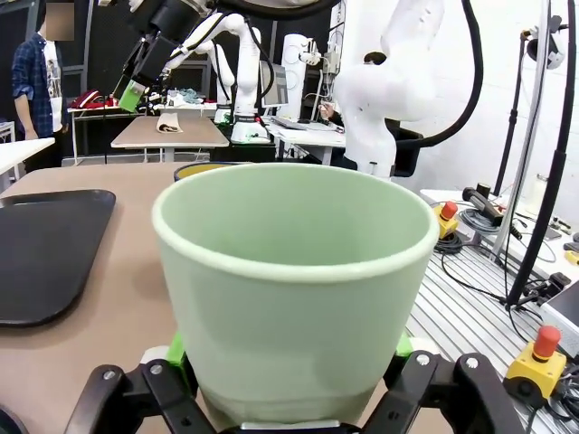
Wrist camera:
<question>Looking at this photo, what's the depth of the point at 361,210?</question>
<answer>0.125 meters.</answer>
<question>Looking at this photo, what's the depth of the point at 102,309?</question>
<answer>0.263 meters.</answer>
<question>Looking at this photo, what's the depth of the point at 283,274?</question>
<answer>0.062 meters.</answer>
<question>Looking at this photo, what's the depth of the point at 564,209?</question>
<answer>1.532 meters.</answer>
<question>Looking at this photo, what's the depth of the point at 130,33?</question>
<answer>3.587 meters.</answer>
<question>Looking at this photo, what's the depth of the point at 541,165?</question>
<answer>1.714 meters.</answer>
